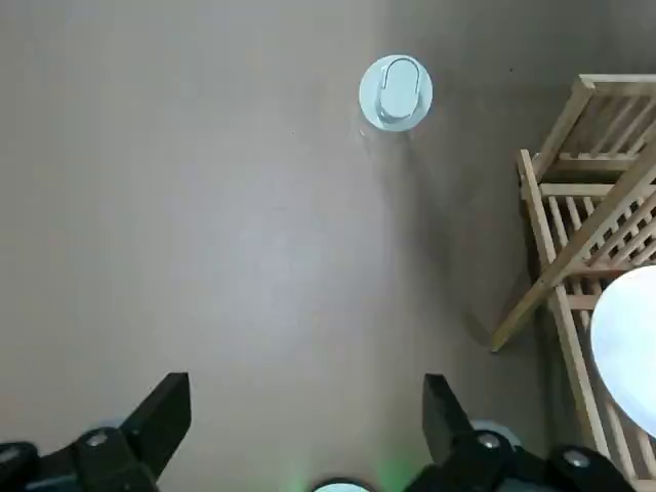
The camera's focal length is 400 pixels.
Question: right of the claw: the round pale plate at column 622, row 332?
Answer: yes

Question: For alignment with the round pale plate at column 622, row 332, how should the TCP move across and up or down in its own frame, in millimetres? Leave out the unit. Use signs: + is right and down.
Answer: [311, 66]

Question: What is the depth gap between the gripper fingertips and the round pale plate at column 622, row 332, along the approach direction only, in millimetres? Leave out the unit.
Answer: 256

